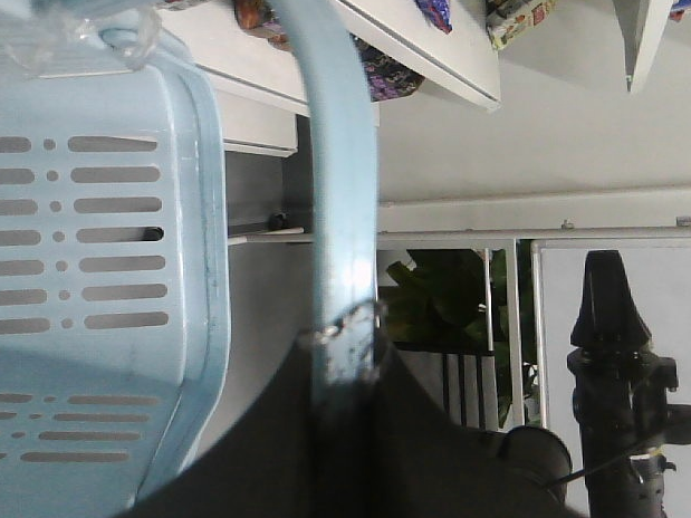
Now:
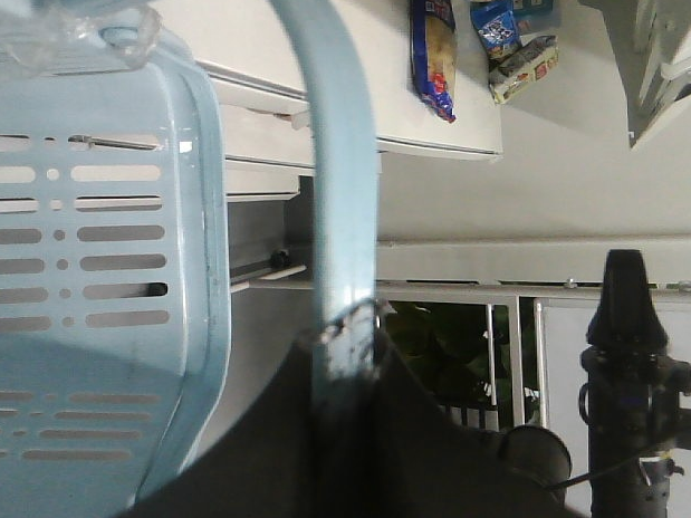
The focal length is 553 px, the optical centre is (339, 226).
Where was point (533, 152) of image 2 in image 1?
[531, 106]
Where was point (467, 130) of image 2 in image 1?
[464, 61]
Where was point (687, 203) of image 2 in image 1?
[685, 152]
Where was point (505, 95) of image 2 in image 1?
[503, 39]
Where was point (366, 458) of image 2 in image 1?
on the gripper
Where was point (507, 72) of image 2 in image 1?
[505, 14]
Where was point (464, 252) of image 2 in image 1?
[463, 210]
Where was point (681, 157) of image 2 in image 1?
[679, 106]
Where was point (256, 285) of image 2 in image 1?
[253, 239]
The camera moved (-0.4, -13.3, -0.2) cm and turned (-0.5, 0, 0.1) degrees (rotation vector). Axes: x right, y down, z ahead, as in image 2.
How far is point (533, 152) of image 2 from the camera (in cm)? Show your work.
In image 1: (531, 106)
Lens distortion: small
Corrected for the turn = (531, 106) rotated by (0.5, 0, -0.1) degrees = (531, 101)
Disparity in y = 101 − 152 = -51 px
Pixels from centre = 101 − 226 = -125 px
Depth = (focal length × move down − pixels from centre × move ahead) ÷ disparity = (553 × (-13.3) − (-125) × (-0.2)) ÷ (-51) = (-7354.9 − 25) ÷ (-51) = -7379.9 ÷ (-51) = 144.7 cm
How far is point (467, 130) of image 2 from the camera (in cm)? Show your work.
In image 1: (464, 61)
Lens distortion: small
Corrected for the turn = (464, 61) rotated by (0.5, 0, -0.1) degrees = (464, 56)
Disparity in y = 56 − 130 = -74 px
Pixels from centre = 56 − 226 = -170 px
Depth = (focal length × move down − pixels from centre × move ahead) ÷ disparity = (553 × (-13.3) − (-170) × (-0.2)) ÷ (-74) = (-7354.9 − 34) ÷ (-74) = -7388.9 ÷ (-74) = 99.8 cm
